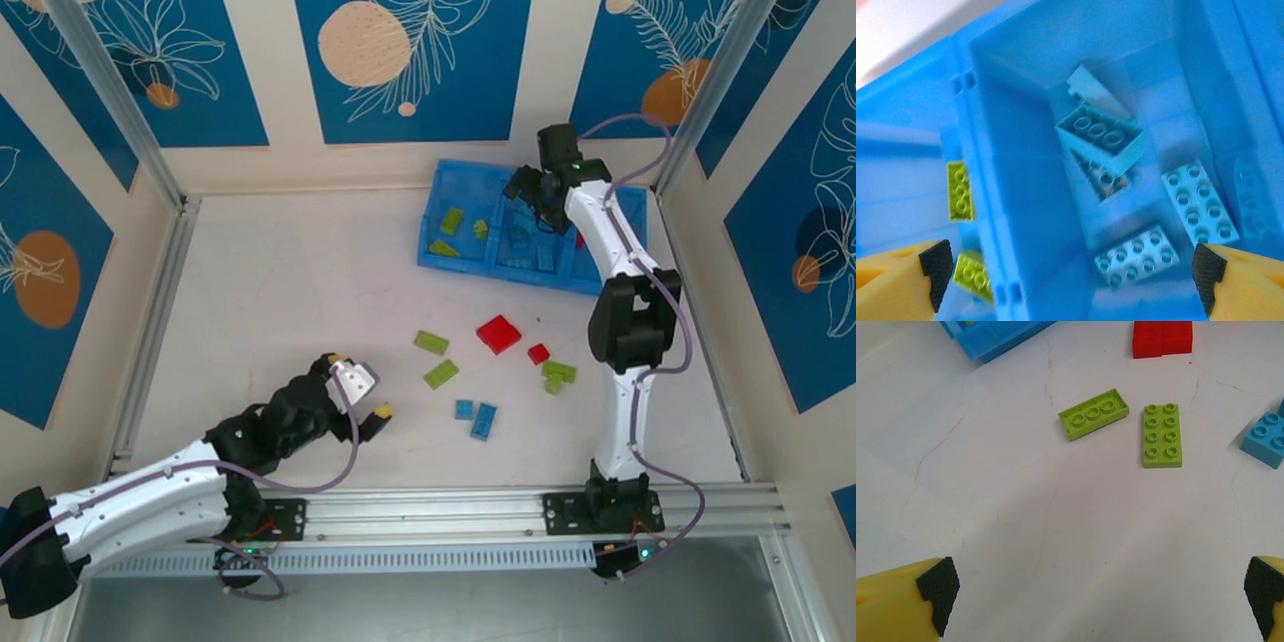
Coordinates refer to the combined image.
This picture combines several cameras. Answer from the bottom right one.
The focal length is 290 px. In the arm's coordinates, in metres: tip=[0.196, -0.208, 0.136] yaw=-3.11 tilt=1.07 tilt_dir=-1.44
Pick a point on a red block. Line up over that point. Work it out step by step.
Red block: pixel (1162, 330)
Spot straight below the gripper: (1136, 620)
Offset right in the image ≈ 0.057 m
Offset up in the image ≈ 0.276 m
Image right, in the arm's axes = (cos(yaw), sin(yaw)) = (cos(-3.11), sin(-3.11)) = (-1.000, -0.032)
Image up, in the arm's axes = (-sin(yaw), cos(yaw)) = (0.032, -1.000)
Move = offset right × image right + offset up × image up = 0.057 × (-1.000, -0.032) + 0.276 × (0.032, -1.000) = (-0.048, -0.278) m
Goal = tip + move = (0.196, -0.208) + (-0.048, -0.278) = (0.148, -0.486) m
Distance to move = √((-0.048)² + (-0.278)²) = 0.282 m
Already lined up (within 0.02 m)? 0.282 ≥ 0.02, so no
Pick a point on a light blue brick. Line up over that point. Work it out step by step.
Light blue brick: pixel (1273, 439)
Spot straight below the gripper: (1136, 620)
Offset right in the image ≈ 0.115 m
Offset up in the image ≈ 0.111 m
Image right, in the arm's axes = (cos(yaw), sin(yaw)) = (cos(-3.11), sin(-3.11)) = (-1.000, -0.032)
Image up, in the arm's axes = (-sin(yaw), cos(yaw)) = (0.032, -1.000)
Move = offset right × image right + offset up × image up = 0.115 × (-1.000, -0.032) + 0.111 × (0.032, -1.000) = (-0.111, -0.115) m
Goal = tip + move = (0.196, -0.208) + (-0.111, -0.115) = (0.085, -0.323) m
Distance to move = √((-0.111)² + (-0.115)²) = 0.160 m
Already lined up (within 0.02 m)? 0.160 ≥ 0.02, so no
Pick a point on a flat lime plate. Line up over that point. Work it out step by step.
Flat lime plate: pixel (1094, 413)
Spot straight below the gripper: (1136, 620)
Offset right in the image ≈ -0.023 m
Offset up in the image ≈ 0.180 m
Image right, in the arm's axes = (cos(yaw), sin(yaw)) = (cos(-3.11), sin(-3.11)) = (-1.000, -0.032)
Image up, in the arm's axes = (-sin(yaw), cos(yaw)) = (0.032, -1.000)
Move = offset right × image right + offset up × image up = -0.023 × (-1.000, -0.032) + 0.180 × (0.032, -1.000) = (0.029, -0.179) m
Goal = tip + move = (0.196, -0.208) + (0.029, -0.179) = (0.225, -0.387) m
Distance to move = √(0.029² + (-0.179)²) = 0.181 m
Already lined up (within 0.02 m)? 0.181 ≥ 0.02, so no
